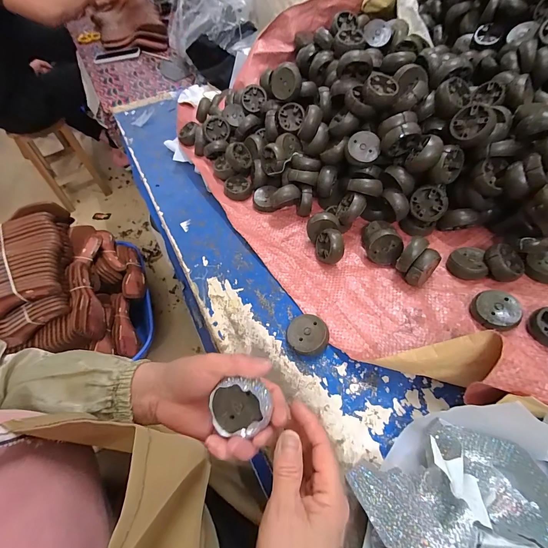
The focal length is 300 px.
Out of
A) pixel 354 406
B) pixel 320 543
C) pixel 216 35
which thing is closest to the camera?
pixel 320 543

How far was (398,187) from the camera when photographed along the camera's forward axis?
0.450m

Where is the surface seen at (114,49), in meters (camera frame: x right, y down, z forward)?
(-0.577, -0.812, 1.088)

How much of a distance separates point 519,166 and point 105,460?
22.06 inches

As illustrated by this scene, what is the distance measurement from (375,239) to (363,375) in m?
0.186

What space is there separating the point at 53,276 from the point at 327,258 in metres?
0.736

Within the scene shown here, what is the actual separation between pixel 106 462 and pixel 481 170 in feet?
1.781

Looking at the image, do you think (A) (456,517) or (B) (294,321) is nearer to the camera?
(A) (456,517)

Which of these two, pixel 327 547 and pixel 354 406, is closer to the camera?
pixel 327 547

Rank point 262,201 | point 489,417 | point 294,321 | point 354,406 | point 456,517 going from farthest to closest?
point 262,201 → point 294,321 → point 354,406 → point 489,417 → point 456,517

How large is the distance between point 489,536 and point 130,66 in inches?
54.77

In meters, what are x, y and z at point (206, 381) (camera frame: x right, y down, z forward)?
(-0.060, 0.097, 0.271)

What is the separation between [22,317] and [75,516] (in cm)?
77.1

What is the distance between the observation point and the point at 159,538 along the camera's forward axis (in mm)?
188

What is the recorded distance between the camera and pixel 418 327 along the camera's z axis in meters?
0.384

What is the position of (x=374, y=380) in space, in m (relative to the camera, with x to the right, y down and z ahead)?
(0.118, 0.124, 0.352)

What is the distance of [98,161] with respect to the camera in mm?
1833

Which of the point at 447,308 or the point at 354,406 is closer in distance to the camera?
the point at 354,406

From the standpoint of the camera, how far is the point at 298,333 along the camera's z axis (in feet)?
1.235

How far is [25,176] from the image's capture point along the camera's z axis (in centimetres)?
211.7

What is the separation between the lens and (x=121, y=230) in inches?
59.16

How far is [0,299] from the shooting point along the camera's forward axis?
71.5 cm

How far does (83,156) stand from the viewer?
167.3 centimetres
